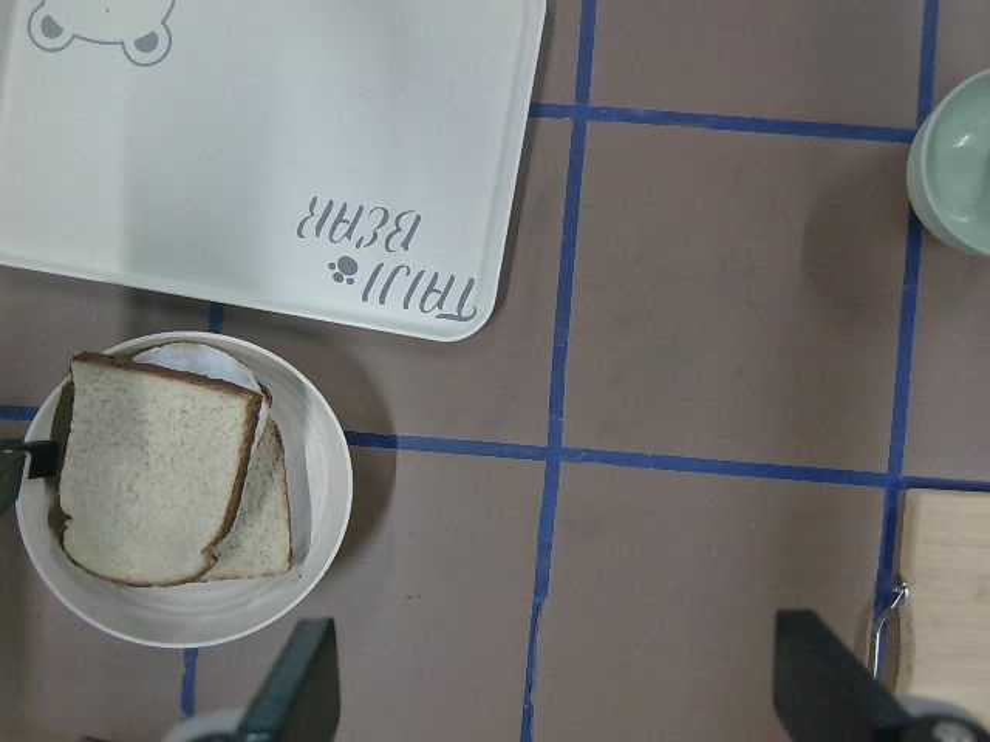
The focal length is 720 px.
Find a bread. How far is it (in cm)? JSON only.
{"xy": [152, 478], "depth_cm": 44.6}
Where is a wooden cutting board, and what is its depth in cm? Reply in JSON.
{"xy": [947, 524], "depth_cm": 48.4}
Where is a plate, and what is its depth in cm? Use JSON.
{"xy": [201, 614], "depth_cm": 49.1}
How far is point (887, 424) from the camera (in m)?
0.50
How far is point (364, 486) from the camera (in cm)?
50.8
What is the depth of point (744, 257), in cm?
49.9
